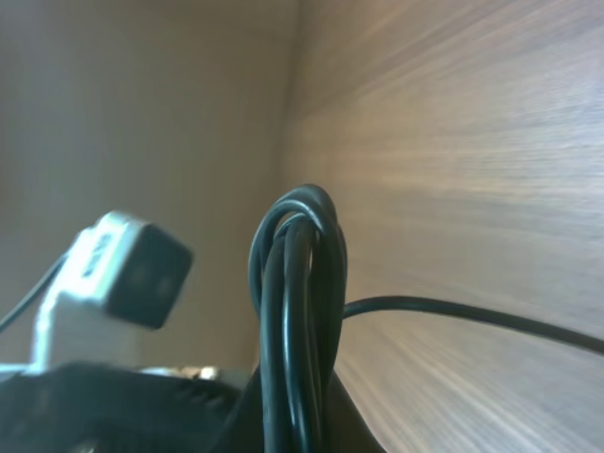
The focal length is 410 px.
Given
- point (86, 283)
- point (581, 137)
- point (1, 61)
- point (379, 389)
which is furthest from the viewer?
point (1, 61)

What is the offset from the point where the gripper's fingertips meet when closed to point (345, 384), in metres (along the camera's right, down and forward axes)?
(0.052, 0.149, 0.380)

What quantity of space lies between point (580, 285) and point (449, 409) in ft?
0.475

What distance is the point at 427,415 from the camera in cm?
33.7

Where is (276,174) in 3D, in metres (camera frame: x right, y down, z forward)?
(-0.051, -0.103, 0.804)

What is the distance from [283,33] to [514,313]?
26.73 inches

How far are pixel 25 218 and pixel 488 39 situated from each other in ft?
2.448

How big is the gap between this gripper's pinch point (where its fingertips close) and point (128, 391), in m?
0.063

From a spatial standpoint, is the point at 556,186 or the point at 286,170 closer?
the point at 556,186

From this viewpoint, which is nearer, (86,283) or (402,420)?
(86,283)

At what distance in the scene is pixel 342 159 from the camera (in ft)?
1.755

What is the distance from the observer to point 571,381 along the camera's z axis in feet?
0.748

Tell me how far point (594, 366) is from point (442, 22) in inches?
11.81

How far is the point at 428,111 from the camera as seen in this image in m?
0.373

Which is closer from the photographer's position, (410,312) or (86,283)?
(86,283)

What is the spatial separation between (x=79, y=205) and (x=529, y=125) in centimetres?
70.6

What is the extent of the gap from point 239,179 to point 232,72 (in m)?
0.198

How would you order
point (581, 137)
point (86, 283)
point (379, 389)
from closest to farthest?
point (86, 283) < point (581, 137) < point (379, 389)

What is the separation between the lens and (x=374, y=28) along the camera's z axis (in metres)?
0.486

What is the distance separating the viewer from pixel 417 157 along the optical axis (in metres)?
0.383

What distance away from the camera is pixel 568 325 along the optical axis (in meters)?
0.233

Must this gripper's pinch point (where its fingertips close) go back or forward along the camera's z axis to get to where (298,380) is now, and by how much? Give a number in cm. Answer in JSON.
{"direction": "back", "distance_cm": 2.4}

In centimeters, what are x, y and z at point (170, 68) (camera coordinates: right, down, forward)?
(-23.5, -28.2, 72.2)

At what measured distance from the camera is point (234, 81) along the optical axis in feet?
2.480

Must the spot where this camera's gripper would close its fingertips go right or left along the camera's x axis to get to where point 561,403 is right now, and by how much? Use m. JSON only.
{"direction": "right", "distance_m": 0.150}

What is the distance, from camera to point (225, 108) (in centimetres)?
75.8

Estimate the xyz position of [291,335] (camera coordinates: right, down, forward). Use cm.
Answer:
(-0.2, 2.0, 7.6)
